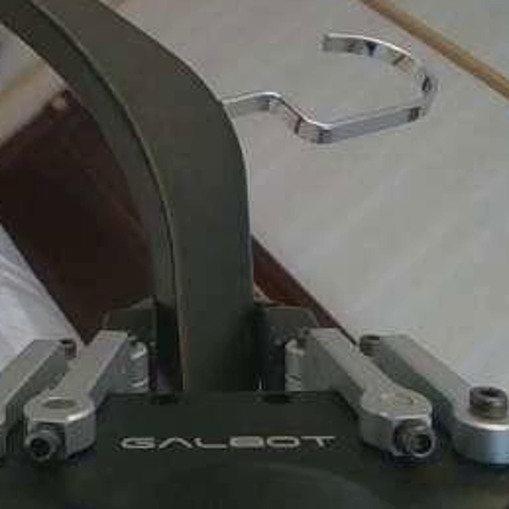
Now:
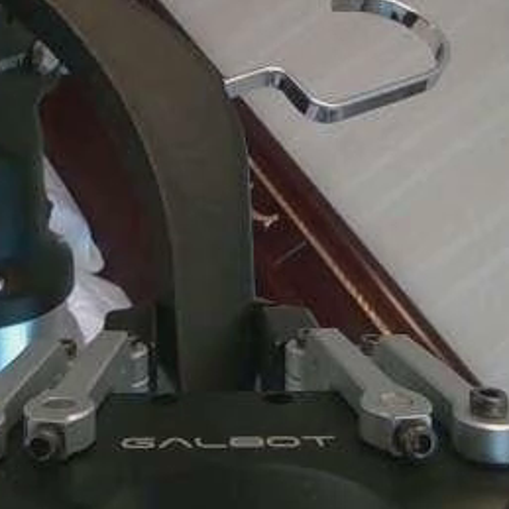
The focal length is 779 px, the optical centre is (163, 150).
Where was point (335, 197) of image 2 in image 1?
[344, 319]
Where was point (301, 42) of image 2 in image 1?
[295, 166]
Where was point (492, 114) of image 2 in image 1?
[490, 223]
